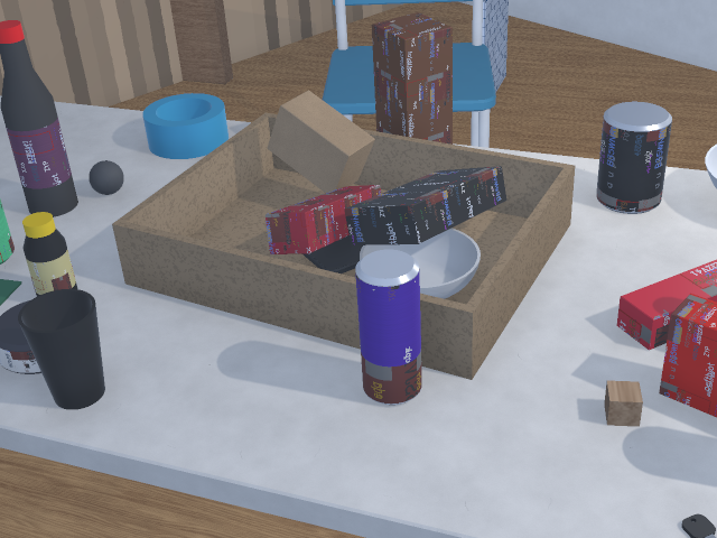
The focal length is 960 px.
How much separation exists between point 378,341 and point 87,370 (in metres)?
0.260

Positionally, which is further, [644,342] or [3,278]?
[3,278]

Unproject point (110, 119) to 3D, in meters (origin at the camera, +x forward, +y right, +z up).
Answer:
(1.411, -0.365, 0.220)

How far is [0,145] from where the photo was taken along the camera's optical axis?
1.355 meters

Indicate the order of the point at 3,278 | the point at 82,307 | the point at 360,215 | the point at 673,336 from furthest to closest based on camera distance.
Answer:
the point at 3,278
the point at 360,215
the point at 82,307
the point at 673,336

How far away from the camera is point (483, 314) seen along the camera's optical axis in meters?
0.859

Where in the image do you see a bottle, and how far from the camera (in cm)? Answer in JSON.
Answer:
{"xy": [34, 129], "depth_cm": 110.8}

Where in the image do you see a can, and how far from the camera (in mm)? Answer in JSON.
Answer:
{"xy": [633, 157], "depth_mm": 1060}

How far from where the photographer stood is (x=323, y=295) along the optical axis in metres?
0.904

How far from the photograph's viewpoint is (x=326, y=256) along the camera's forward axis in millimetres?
1041

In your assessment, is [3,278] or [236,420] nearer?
[236,420]

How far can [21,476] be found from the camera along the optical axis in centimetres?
201.0

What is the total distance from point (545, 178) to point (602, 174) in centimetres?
8.2

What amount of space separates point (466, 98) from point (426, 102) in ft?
4.257

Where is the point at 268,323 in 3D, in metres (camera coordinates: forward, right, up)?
(0.961, -0.090, -0.054)

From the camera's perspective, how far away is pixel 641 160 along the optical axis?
106.1 cm

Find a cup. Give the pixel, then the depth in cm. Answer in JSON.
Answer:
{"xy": [67, 346], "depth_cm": 82.1}

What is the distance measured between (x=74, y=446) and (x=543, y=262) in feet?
1.660

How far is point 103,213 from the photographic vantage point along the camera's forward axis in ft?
3.842

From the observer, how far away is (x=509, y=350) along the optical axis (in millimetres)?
905
